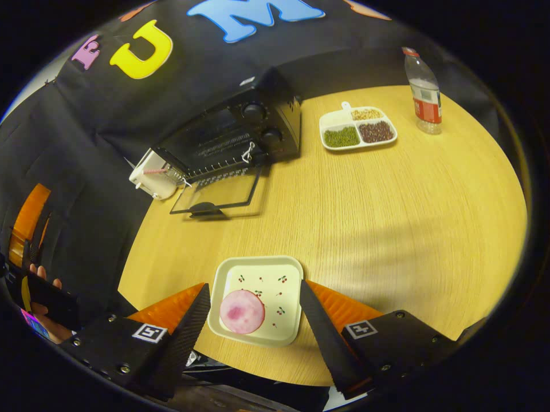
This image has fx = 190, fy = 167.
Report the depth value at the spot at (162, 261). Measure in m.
0.376 m
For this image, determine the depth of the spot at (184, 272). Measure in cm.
32.2 cm
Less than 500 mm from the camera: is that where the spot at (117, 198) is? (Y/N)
N
